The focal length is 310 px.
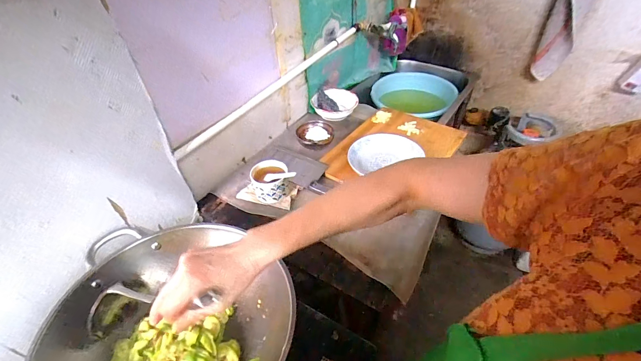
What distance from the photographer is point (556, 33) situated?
1133 mm

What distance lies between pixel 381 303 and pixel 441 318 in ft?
0.345

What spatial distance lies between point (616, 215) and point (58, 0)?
0.643 metres

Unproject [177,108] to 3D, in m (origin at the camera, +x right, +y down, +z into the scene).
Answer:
(-0.325, -0.163, 0.717)

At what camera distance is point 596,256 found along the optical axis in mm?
178

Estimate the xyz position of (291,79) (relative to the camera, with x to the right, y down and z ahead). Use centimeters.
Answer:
(-8.6, -30.0, 93.0)

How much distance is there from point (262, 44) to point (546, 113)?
1165 mm

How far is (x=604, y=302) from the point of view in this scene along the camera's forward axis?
17.0cm

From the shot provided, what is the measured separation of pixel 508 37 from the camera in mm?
1221

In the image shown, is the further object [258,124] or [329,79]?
[329,79]

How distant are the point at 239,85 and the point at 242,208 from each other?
312mm

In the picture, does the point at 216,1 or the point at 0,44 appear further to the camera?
the point at 216,1

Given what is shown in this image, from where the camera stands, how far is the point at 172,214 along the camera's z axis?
69.7cm

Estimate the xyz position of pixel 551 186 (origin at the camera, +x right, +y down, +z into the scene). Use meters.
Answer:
(0.158, 0.004, 0.215)

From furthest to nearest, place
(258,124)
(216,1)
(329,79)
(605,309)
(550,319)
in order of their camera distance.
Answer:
(329,79), (258,124), (216,1), (550,319), (605,309)

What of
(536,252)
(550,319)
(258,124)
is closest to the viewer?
(550,319)

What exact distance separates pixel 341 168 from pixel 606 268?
66.6cm

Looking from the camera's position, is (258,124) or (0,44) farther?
(258,124)

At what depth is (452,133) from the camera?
92.6 cm

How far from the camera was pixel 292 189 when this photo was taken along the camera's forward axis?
798 millimetres

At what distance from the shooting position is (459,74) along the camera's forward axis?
4.330 ft

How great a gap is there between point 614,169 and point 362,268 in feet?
1.611

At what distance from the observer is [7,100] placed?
1.390 ft
